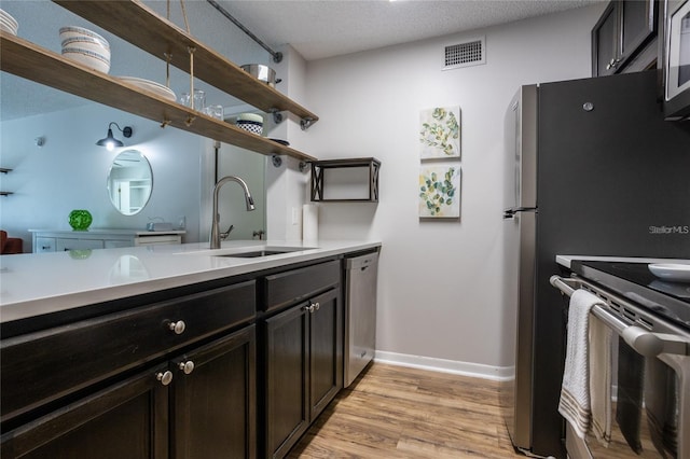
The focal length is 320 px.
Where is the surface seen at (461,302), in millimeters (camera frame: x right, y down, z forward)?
(839, 522, 2330)

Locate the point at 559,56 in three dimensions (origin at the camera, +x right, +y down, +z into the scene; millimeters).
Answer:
(1387, -1121, 2105)

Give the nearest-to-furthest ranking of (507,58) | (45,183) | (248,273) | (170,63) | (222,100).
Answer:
(248,273) → (170,63) → (507,58) → (222,100) → (45,183)

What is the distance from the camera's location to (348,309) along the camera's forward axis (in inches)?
76.7

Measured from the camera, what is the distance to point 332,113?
269 centimetres

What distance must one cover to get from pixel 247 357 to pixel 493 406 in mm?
1548

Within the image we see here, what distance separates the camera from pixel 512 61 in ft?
7.24

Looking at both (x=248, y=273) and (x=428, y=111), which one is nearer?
(x=248, y=273)

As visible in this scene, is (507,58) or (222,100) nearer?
(507,58)

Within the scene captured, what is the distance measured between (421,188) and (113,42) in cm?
260

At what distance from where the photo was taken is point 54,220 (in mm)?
4398

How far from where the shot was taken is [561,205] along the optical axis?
1.43 m

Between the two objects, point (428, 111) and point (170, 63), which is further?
point (428, 111)

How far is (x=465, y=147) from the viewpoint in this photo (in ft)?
7.60

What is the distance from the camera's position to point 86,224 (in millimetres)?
3947

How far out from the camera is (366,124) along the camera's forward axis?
8.50 ft

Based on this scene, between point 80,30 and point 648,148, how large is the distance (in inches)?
87.9

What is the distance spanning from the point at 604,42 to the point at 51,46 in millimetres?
4003

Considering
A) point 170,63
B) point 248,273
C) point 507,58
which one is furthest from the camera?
point 507,58

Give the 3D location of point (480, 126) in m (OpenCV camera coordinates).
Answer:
(0.95, -0.72, 2.28)

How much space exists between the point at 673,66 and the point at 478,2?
1.19 meters

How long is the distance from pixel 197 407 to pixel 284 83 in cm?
228

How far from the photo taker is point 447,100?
7.75ft
